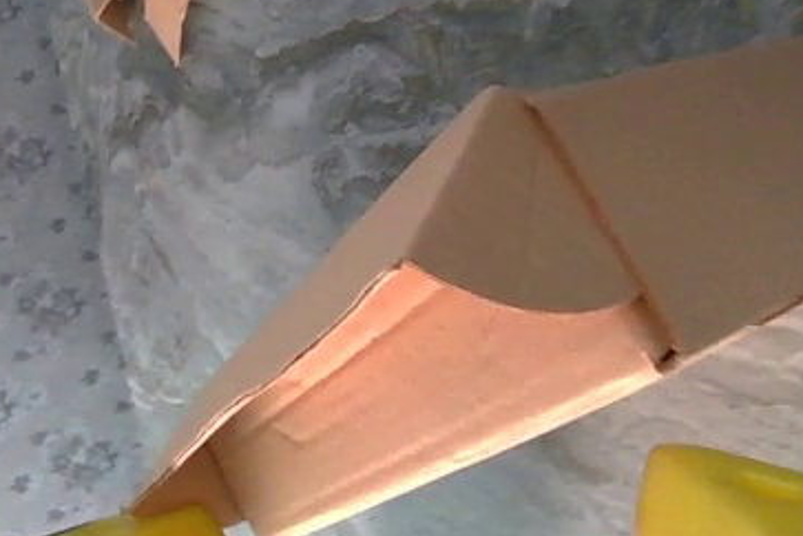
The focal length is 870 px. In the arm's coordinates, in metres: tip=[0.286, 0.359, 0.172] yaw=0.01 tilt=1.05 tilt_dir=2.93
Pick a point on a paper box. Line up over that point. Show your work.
Paper box: pixel (591, 233)
Where the gripper would land: (611, 378)
Gap right in the picture ≈ -0.006 m
Gap up in the picture ≈ 0.019 m
Picture right, in the arm's axes = (cos(yaw), sin(yaw)) = (cos(0.01), sin(0.01)) = (1.000, 0.010)
Picture up, in the arm's axes = (-sin(yaw), cos(yaw)) = (-0.010, 1.000)
Move = gap right * picture right + gap up * picture up = -0.006 * (1.000, 0.010) + 0.019 * (-0.010, 1.000) = (-0.006, 0.019) m
New position = tip + move = (0.286, 0.359) + (-0.006, 0.019) = (0.280, 0.378) m
Distance to move = sqrt((-0.006)^2 + 0.019^2) = 0.01992 m
Lined up to begin with (within 0.02 m)? 0.01992 < 0.02, so yes
